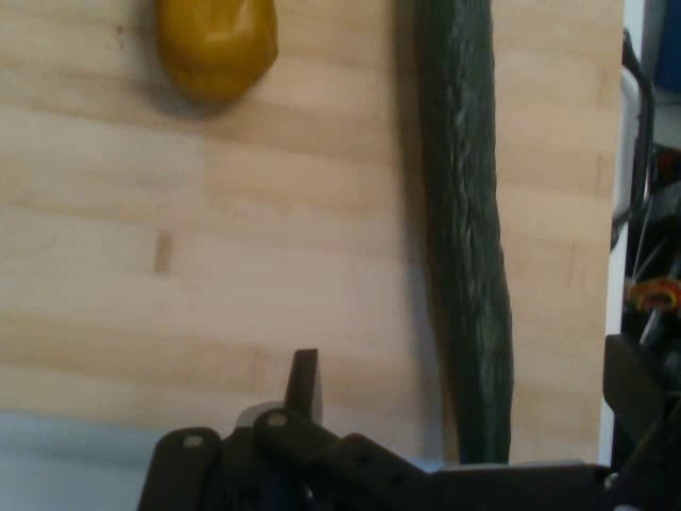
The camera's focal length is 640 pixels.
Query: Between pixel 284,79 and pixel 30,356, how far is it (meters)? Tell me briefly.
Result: 0.181 meters or so.
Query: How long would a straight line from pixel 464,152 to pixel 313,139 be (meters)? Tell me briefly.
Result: Around 0.078 meters.
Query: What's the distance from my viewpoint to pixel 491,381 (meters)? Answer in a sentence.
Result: I'd say 0.294 meters.
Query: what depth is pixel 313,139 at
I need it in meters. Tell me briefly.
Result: Around 0.327 meters.
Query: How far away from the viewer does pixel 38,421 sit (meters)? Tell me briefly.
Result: Maybe 0.302 meters.
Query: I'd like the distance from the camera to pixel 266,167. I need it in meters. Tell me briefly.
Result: Roughly 0.323 meters from the viewpoint.
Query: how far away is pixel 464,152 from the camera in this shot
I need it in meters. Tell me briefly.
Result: Depth: 0.298 meters.
